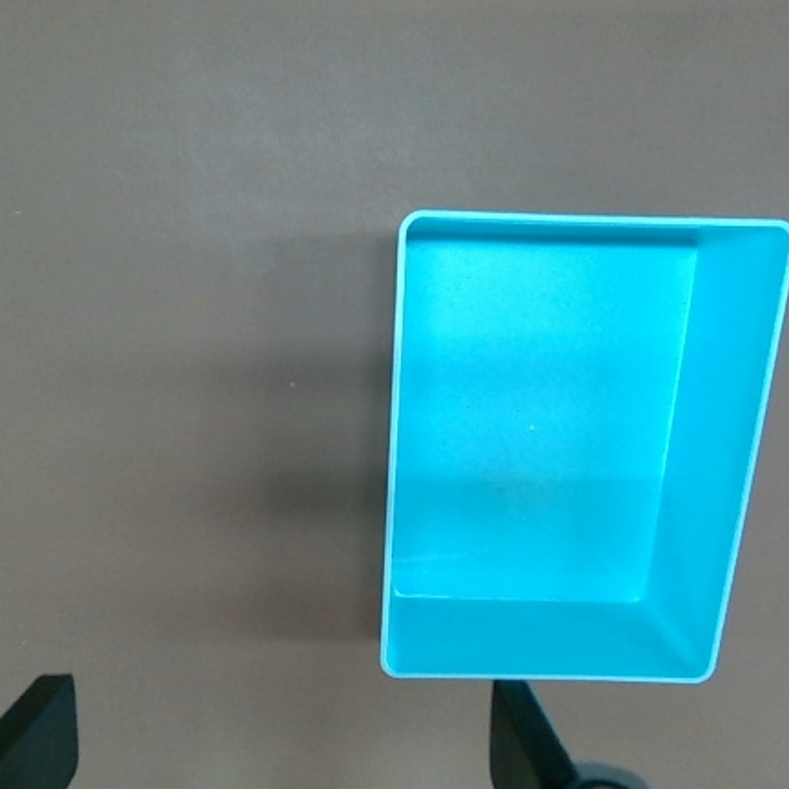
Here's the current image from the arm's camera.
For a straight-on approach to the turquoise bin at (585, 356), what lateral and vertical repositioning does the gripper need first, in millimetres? 205 mm to the right and 80 mm up should do it.
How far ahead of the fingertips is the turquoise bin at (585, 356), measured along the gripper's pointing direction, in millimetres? 388 mm along the approach axis.
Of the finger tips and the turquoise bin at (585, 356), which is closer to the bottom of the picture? The finger tips are nearer the bottom of the picture than the turquoise bin at (585, 356).
